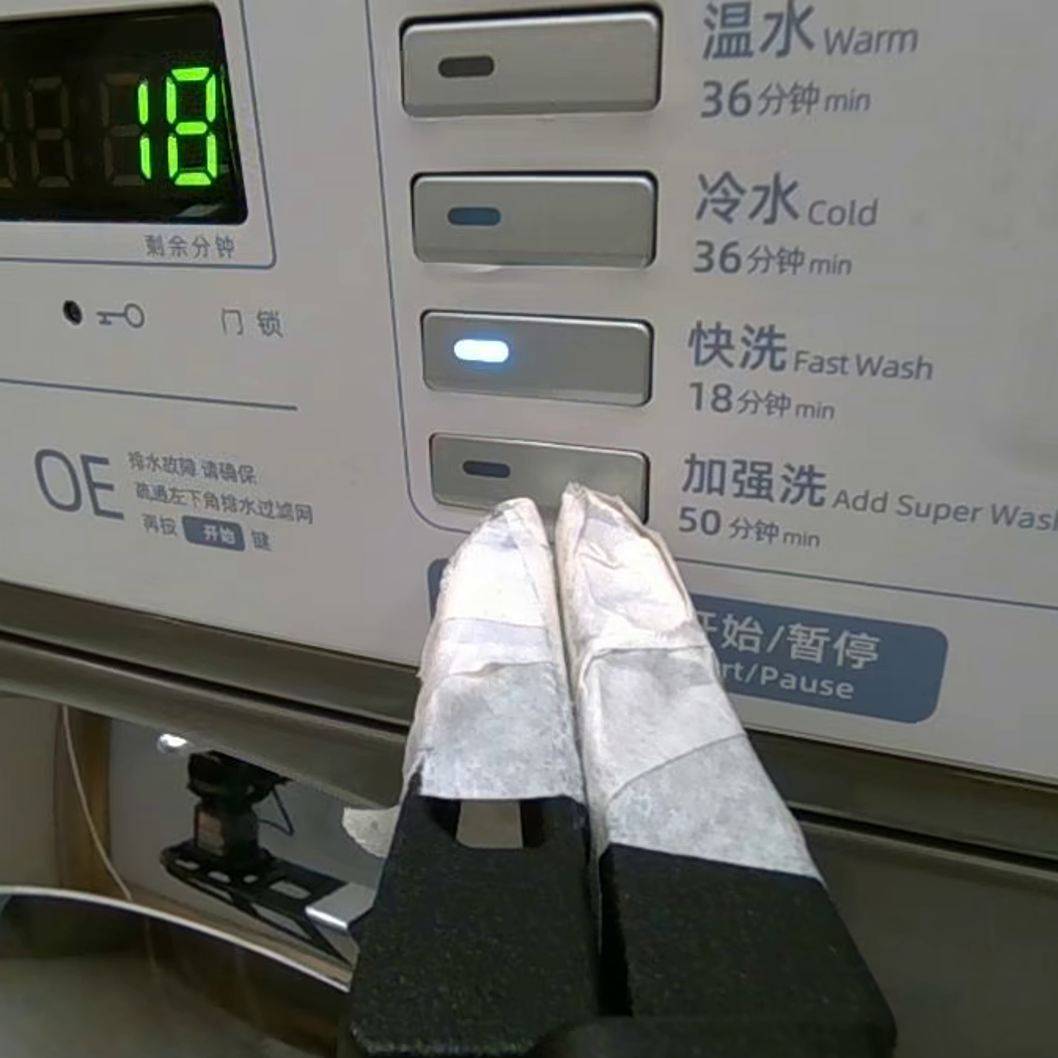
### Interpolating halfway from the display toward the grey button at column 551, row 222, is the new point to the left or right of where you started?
right

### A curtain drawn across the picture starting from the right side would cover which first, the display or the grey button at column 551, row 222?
the grey button

